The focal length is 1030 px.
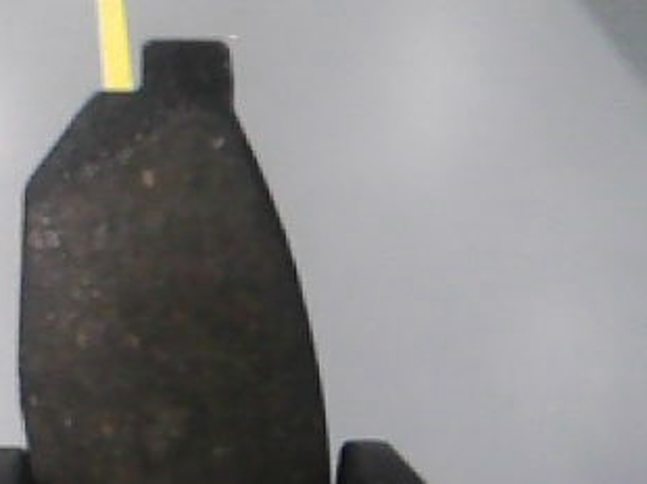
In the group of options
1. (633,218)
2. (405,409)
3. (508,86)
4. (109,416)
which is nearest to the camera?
(109,416)

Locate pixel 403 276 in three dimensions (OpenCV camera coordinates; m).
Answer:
(0.120, 0.052, 1.591)

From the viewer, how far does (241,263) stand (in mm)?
122

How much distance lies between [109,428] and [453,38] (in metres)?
2.07

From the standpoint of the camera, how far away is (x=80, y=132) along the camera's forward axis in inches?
4.96

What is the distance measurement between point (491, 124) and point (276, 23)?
1.719 ft

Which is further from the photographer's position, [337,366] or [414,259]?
[414,259]

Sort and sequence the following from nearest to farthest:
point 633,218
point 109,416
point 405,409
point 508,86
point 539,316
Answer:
1. point 109,416
2. point 405,409
3. point 539,316
4. point 633,218
5. point 508,86

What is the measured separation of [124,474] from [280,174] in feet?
5.15

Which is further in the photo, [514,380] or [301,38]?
[301,38]

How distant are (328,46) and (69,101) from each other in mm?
535

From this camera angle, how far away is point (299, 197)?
5.657ft

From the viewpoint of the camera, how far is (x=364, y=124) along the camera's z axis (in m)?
1.89

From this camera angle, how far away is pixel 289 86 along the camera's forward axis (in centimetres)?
197.3

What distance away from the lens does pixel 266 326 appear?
120 millimetres

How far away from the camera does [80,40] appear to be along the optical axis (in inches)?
80.72

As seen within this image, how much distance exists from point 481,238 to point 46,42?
0.97 meters

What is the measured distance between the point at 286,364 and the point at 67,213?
0.03 m

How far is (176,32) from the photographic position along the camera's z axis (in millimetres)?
2109

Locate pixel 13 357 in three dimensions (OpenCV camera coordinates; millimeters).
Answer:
(-436, 164, 1413)

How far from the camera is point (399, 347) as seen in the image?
1.48 metres

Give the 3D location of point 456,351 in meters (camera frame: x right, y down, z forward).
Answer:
(0.184, 0.154, 1.482)

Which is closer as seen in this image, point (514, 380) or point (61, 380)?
point (61, 380)
